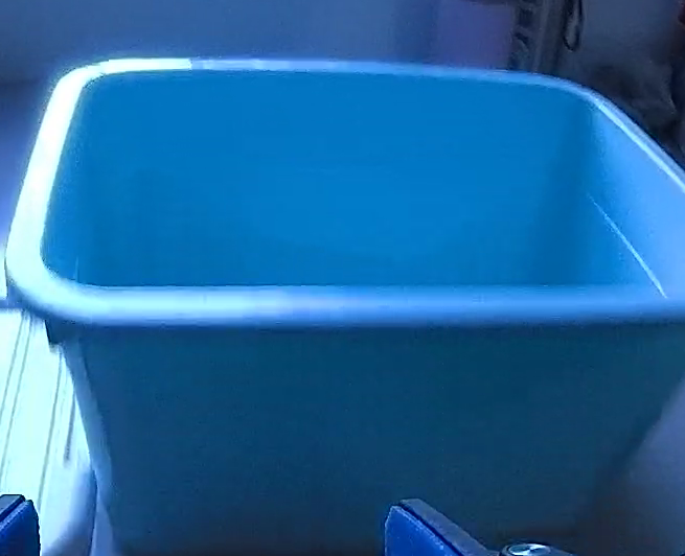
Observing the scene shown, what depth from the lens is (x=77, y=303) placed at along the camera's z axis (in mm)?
241

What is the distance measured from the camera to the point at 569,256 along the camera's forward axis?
479 millimetres

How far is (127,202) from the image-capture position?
1.427 ft

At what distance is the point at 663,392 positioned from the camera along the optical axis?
1.082 ft

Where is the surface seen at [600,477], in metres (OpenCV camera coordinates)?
(0.131, 0.096, 0.370)

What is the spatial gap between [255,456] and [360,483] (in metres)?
0.052

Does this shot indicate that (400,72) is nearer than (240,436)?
No

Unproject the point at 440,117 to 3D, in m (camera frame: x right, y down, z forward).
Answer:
(0.059, -0.094, 0.459)

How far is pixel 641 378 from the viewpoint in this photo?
0.317 metres

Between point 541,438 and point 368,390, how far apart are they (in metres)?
0.093

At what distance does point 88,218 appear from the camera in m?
0.373

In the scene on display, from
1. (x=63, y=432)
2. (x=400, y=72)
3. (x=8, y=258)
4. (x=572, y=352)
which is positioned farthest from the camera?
(x=400, y=72)

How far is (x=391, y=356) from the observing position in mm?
277

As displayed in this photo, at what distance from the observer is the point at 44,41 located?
804mm

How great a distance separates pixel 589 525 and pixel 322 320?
24.8 cm

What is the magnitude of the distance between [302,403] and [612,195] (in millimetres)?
240

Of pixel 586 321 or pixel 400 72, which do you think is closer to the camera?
pixel 586 321

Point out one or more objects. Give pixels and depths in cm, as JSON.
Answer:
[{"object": "bin", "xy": [382, 313], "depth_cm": 25.7}]
